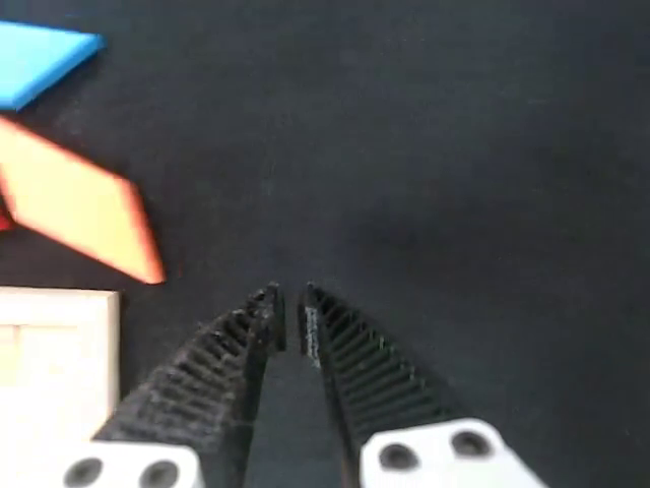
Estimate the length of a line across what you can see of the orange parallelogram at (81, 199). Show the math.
Actual size: about 2.7 cm
Opposite edges: (61, 241), (97, 168)
Apparent size = sqrt((97 - 61)^2 + (241 - 168)^2) = 81 px
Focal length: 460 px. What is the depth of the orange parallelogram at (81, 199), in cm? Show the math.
Distance from the camera = focal length * actual size / apparent size = 460 * 2.7 / 81 = 15.3 cm
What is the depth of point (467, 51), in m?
0.159
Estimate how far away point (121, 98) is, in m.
0.155
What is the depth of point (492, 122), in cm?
16.1
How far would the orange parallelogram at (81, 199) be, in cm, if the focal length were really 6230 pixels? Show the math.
Distance from the camera = focal length * actual size / apparent size = 6230 * 2.7 / 81 = 207.7 cm
